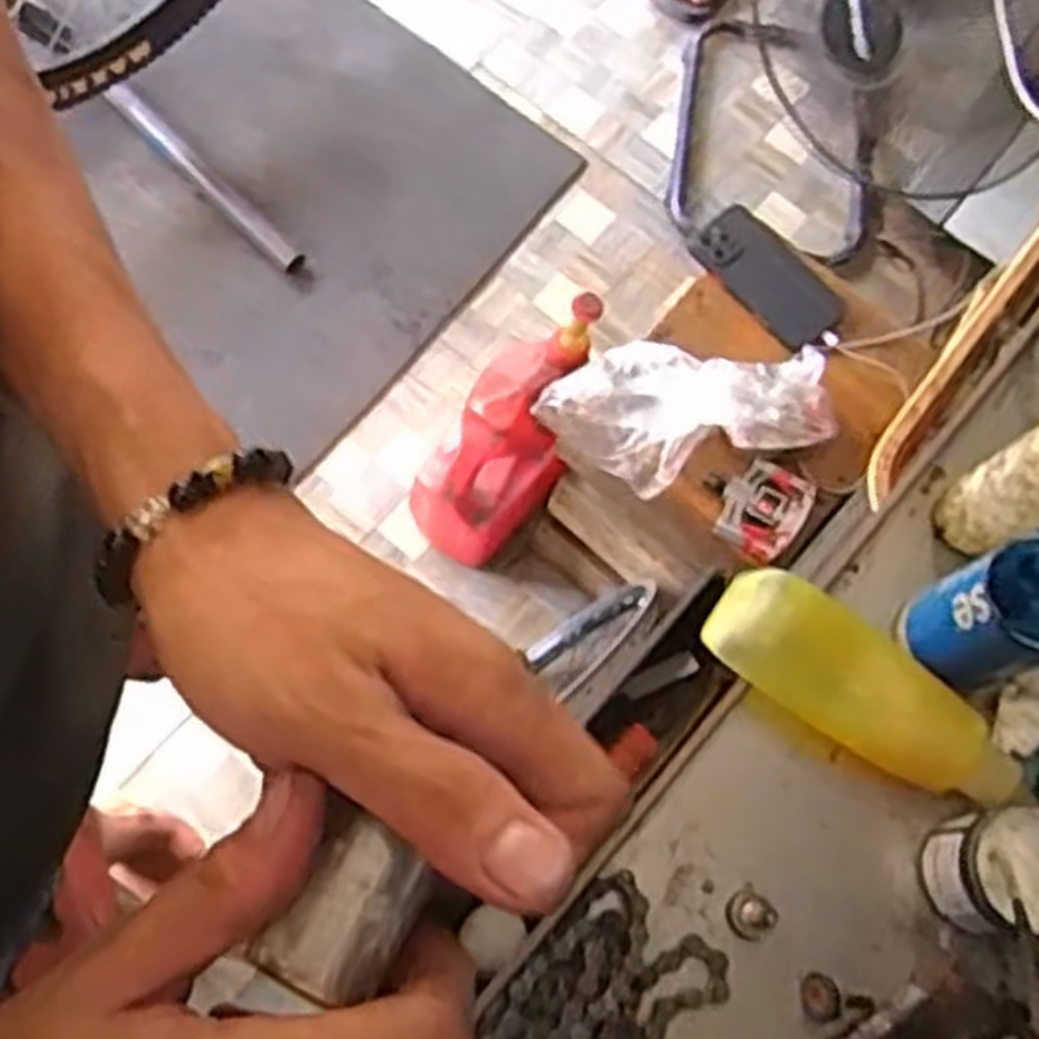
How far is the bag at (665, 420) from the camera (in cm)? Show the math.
Edges: (557, 448), (825, 359)
Real span ≈ 27.1 cm
Apparent span = √((825 − 557)² + (448 − 359)²) = 282 px
Focal length ≈ 1140 px
Distance = focal length × real span ÷ apparent span = 1140 × 27.1 ÷ 282 = 109.6 cm
